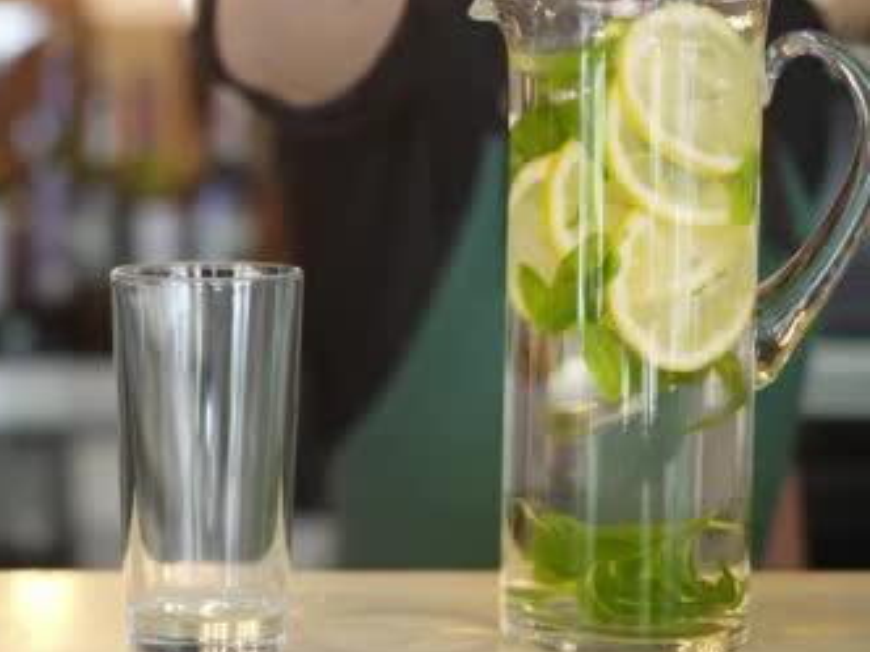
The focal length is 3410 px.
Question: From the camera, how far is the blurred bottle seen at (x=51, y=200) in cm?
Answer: 349.4

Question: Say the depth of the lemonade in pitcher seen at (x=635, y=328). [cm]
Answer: 115.8

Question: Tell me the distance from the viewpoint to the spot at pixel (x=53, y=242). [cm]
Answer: 345.0

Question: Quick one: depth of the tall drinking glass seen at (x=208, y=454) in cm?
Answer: 114.9

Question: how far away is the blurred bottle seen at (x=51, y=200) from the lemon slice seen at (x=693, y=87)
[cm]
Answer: 235.1

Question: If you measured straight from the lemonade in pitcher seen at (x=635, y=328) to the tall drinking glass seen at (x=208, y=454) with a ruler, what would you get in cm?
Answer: 15.1

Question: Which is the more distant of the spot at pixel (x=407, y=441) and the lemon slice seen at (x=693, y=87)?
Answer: spot at pixel (x=407, y=441)

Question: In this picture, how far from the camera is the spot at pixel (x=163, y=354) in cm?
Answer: 115.0

